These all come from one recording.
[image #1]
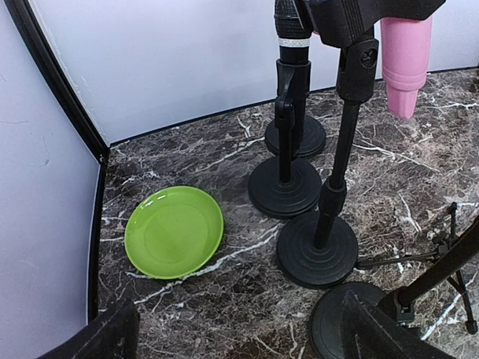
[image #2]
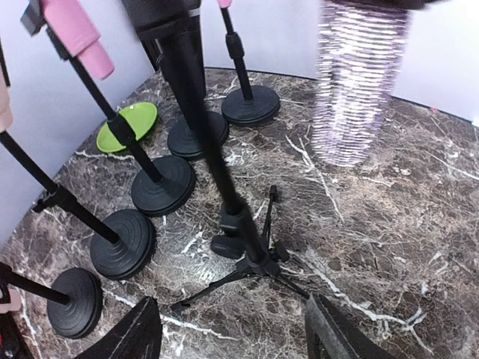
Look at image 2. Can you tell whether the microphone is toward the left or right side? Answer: left
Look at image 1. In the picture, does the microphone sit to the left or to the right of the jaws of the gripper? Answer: right
